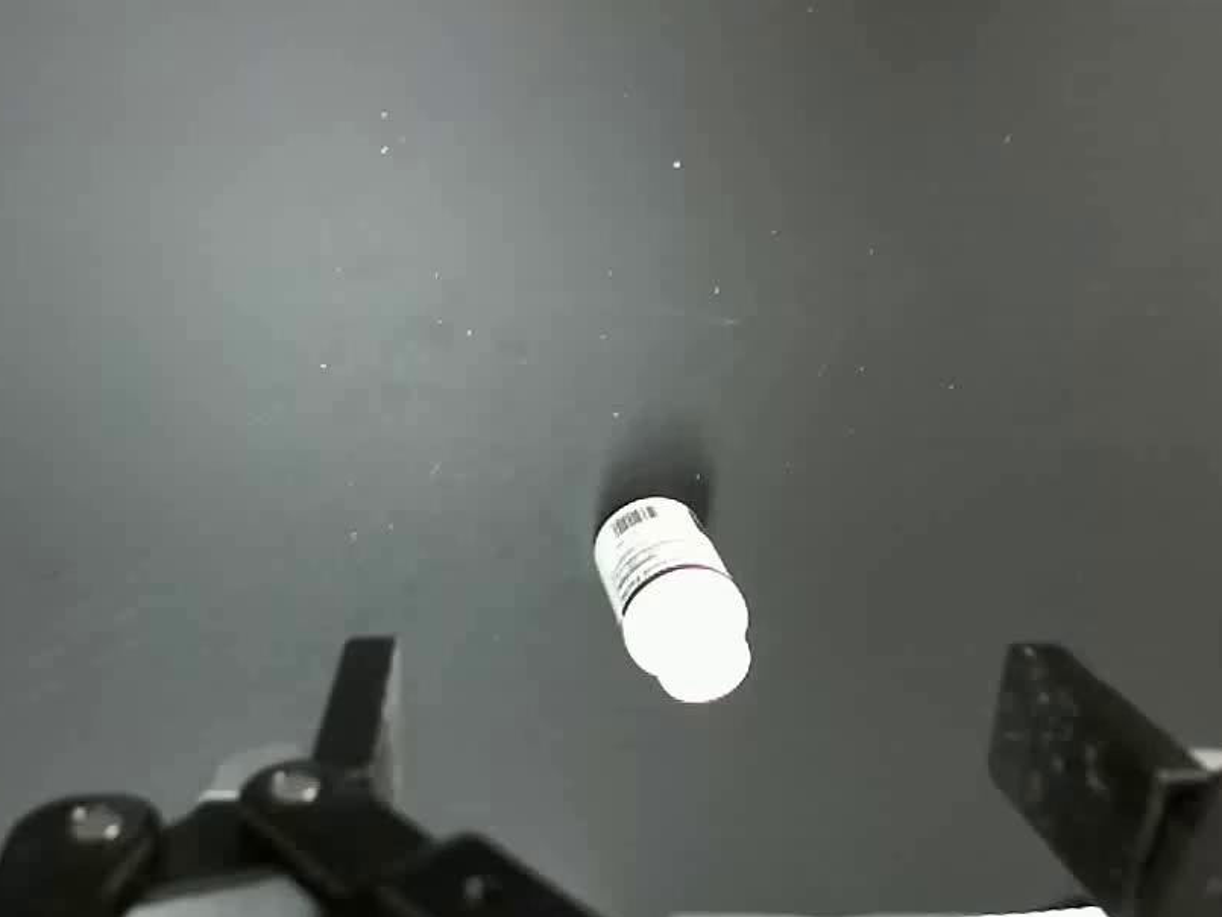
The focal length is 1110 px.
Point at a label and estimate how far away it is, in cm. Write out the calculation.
Position in the image: (648, 544)
Endpoints: (598, 570), (701, 529)
Apparent size = sqrt((701 - 598)^2 + (570 - 529)^2) = 111 px
Actual size ≈ 5.2 cm
Depth = focal length * actual size / apparent size = 1110 * 5.2 / 111 = 52.0 cm
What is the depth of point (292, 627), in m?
0.563
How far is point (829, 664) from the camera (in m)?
0.633
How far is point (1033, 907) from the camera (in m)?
0.786
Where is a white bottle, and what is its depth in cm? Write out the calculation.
Position in the image: (676, 597)
Endpoints: (618, 621), (731, 579)
Apparent size = sqrt((731 - 618)^2 + (621 - 579)^2) = 121 px
Actual size ≈ 5.3 cm
Depth = focal length * actual size / apparent size = 1110 * 5.3 / 121 = 48.6 cm
